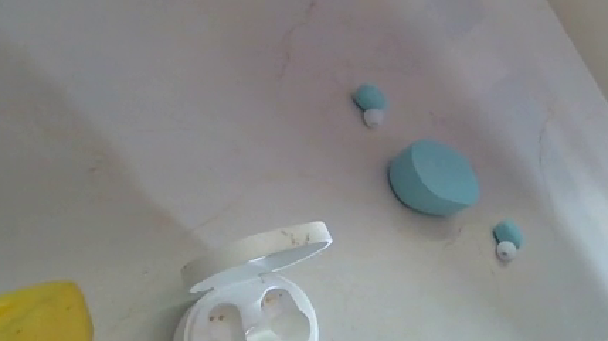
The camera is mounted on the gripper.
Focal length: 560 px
Question: If the arm reached for the image centre instead of the closed blue case at [432, 177], which way would it be off from the closed blue case at [432, 177], right or left?
Answer: Left.

Question: A hand reaching in from which edge of the photo is more likely to knock the closed blue case at [432, 177], left or right?
Answer: Right.

